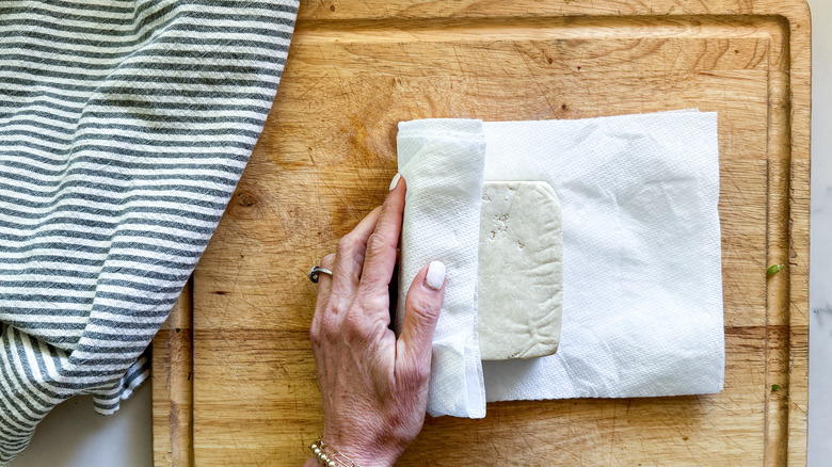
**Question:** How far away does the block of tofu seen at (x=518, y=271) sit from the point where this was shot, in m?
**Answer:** 0.389 m.

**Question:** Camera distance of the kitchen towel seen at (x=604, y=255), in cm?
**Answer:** 41.2 cm.

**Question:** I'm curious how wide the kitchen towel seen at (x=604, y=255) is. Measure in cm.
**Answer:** 18.3 cm.

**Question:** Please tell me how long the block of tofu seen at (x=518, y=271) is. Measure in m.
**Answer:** 0.105 m.

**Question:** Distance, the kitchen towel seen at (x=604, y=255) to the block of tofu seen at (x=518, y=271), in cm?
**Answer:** 6.3 cm.

